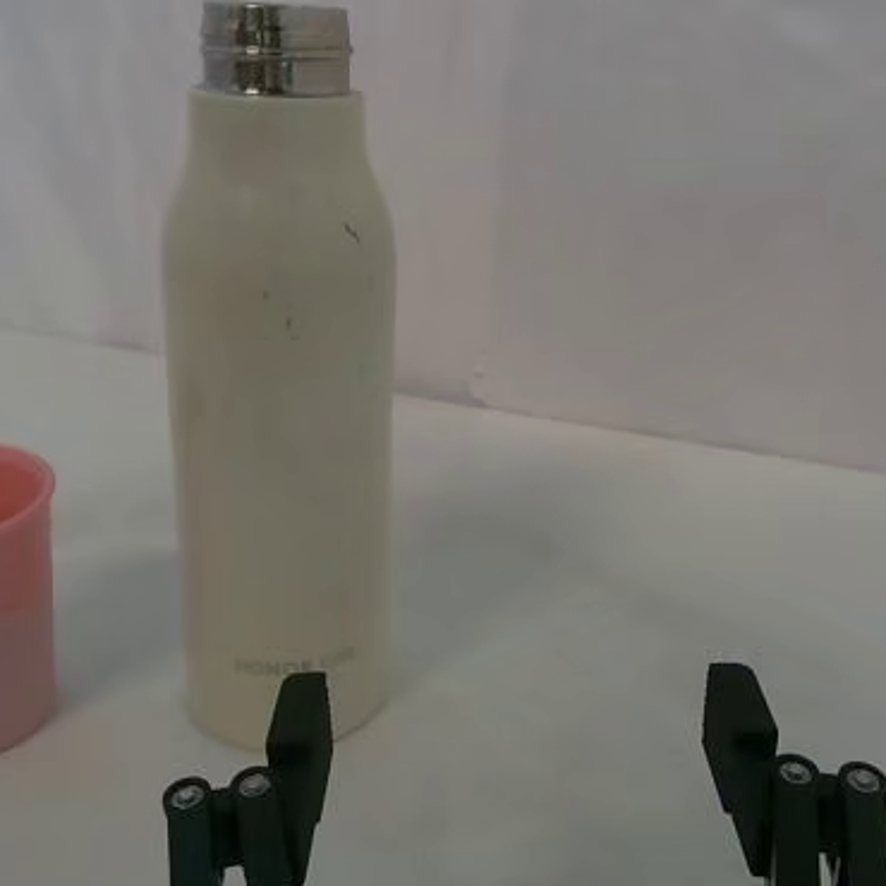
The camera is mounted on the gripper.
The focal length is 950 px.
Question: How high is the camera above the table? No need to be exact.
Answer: 23 centimetres

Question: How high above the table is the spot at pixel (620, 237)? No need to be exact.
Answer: 12 centimetres

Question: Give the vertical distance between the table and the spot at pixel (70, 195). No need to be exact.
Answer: 11 centimetres

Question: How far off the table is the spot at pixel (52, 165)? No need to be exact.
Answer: 13 centimetres

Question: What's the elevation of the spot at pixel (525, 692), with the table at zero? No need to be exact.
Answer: 0 centimetres

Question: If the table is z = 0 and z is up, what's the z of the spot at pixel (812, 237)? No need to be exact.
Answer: 13 centimetres

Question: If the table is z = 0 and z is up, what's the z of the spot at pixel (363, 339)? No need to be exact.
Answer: 14 centimetres

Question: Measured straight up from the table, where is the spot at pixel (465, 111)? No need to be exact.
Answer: 18 centimetres

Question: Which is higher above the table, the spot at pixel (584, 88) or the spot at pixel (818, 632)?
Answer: The spot at pixel (584, 88)

